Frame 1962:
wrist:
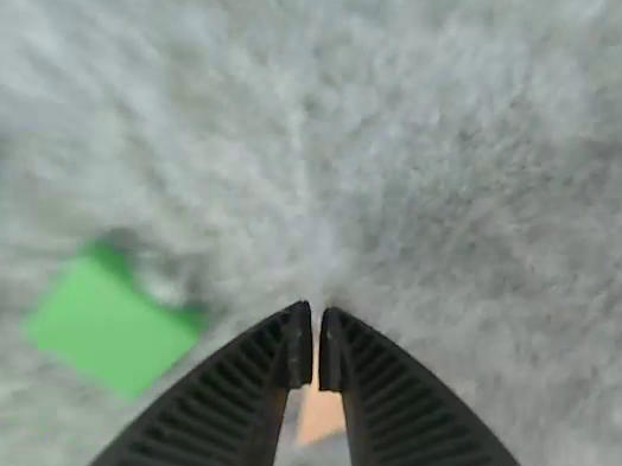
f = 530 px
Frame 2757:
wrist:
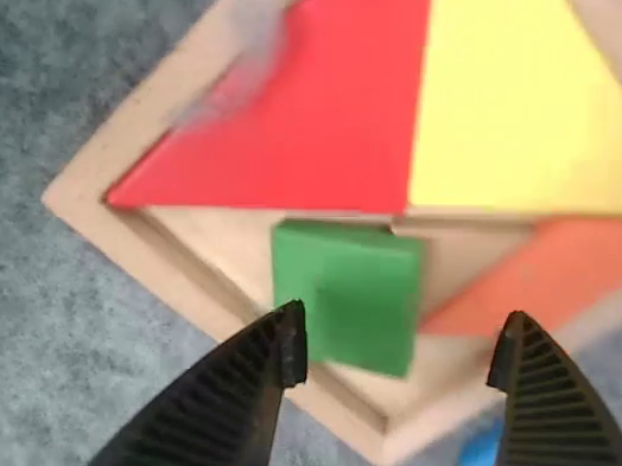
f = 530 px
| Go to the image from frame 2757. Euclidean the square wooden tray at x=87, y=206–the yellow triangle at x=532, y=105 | 4.0 inches |
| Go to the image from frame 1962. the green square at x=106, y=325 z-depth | 5.5 inches |
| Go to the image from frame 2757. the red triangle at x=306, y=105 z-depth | 4.4 inches |
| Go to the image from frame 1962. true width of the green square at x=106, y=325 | 1.4 inches |
